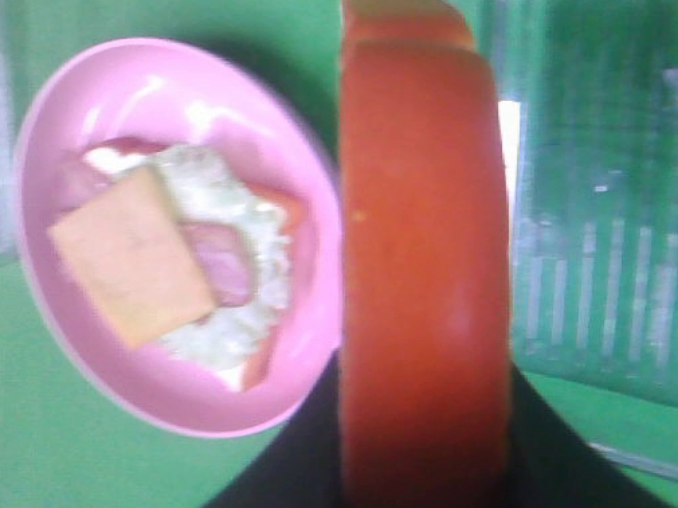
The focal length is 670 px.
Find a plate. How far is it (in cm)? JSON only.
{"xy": [157, 90], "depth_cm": 35.5}
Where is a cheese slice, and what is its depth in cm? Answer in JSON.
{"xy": [122, 247], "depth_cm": 34.9}
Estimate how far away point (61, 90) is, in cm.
35.4
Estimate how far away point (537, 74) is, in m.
0.29
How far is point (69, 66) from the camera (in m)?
0.34
